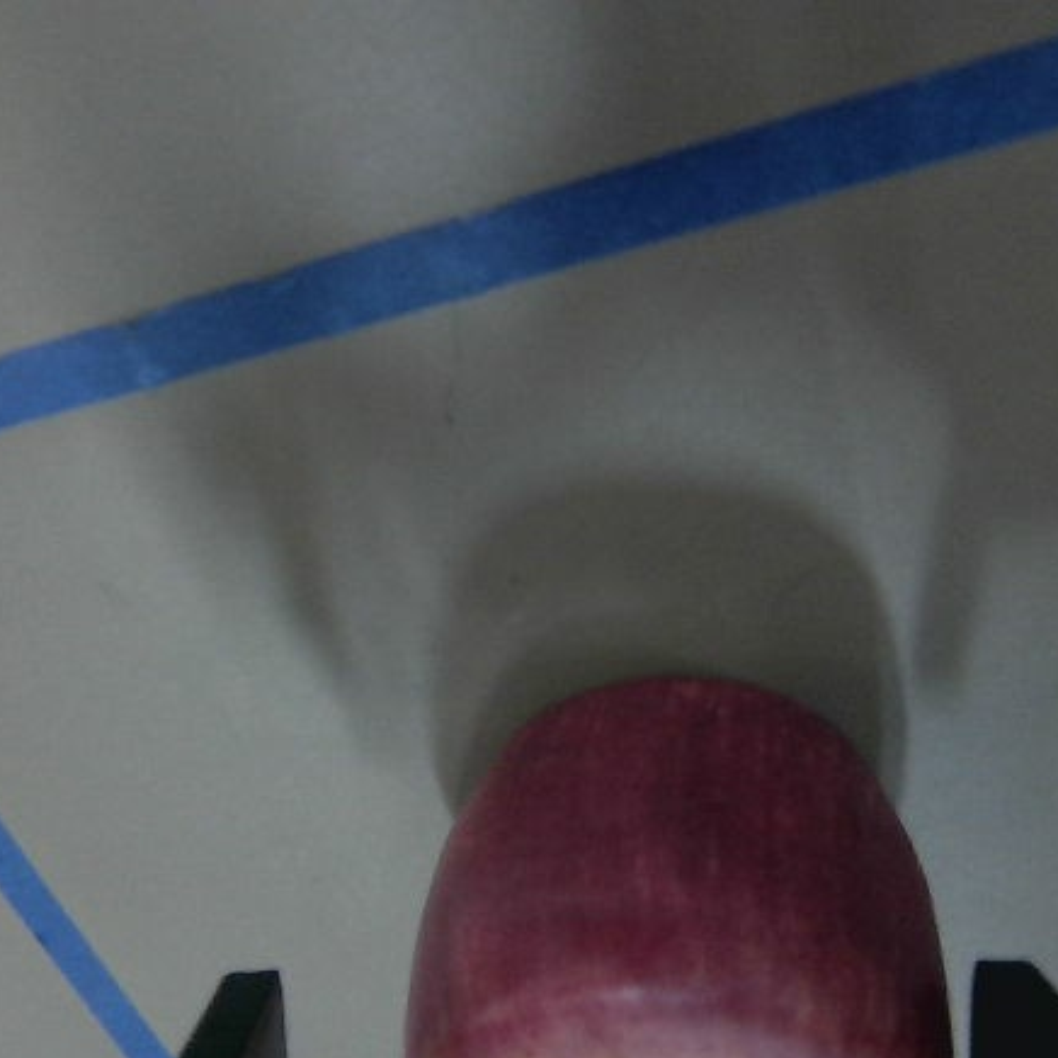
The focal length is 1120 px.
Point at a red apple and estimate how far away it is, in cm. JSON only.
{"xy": [680, 959], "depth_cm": 12.7}
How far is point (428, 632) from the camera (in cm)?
15.9
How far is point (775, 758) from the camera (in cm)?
14.8
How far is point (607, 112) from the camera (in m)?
0.122
